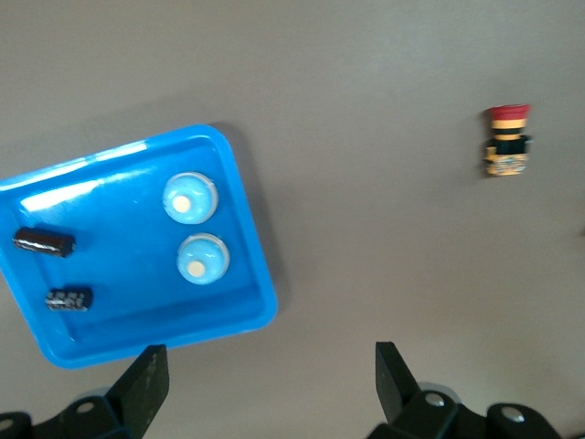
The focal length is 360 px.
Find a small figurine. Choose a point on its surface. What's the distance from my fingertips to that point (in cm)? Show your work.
Where the fingertips would meet: at (271, 349), depth: about 16.4 cm
Small figurine: at (506, 157), depth: about 39.7 cm
Ahead = object depth - fingertip depth = 39.7 - 16.4 = 23.3 cm
Right of the fingertips: about 25.1 cm
Down from the fingertips: about -13.1 cm
Total distance = sqrt(ahead^2 + right^2 + down^2) = sqrt(23.3^2 + 25.1^2 + (-13.1)^2) = 36.7 cm
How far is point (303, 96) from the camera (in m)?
0.413
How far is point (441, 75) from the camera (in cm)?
40.2
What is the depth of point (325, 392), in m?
0.516
